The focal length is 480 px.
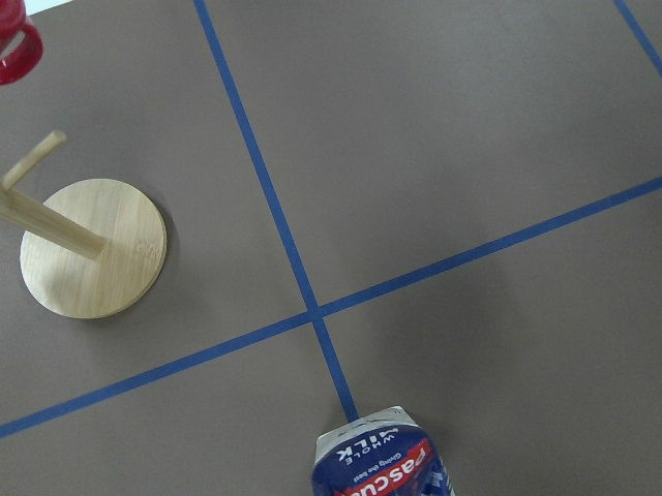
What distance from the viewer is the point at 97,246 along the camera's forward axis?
41.4 cm

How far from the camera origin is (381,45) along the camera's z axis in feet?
1.57

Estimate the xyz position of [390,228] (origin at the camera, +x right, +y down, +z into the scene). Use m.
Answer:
(0.053, -0.020, 0.433)

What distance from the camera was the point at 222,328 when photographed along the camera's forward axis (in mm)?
414

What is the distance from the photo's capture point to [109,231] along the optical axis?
1.392 feet

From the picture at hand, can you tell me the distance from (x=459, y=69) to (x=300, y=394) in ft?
1.12

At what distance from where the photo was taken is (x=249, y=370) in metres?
0.41

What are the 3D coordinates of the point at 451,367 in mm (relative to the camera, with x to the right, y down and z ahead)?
(100, 98, 403)

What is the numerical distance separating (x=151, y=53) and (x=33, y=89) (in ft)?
0.40

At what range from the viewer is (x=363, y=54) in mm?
476

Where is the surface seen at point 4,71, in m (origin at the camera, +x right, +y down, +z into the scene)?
(-0.151, -0.083, 0.220)

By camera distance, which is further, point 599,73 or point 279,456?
point 599,73

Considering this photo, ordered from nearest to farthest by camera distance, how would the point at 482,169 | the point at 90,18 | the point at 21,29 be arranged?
the point at 21,29
the point at 482,169
the point at 90,18

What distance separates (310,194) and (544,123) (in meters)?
0.23

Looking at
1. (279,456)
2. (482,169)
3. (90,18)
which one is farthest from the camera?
(90,18)

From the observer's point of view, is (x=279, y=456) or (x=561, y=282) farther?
(x=561, y=282)

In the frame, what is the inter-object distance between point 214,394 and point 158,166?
21.5 centimetres

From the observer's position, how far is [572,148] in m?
0.45

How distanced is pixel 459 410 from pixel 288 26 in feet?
1.31

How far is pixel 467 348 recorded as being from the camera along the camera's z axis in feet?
1.33

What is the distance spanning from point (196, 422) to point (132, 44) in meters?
0.37

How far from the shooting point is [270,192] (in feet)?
1.46
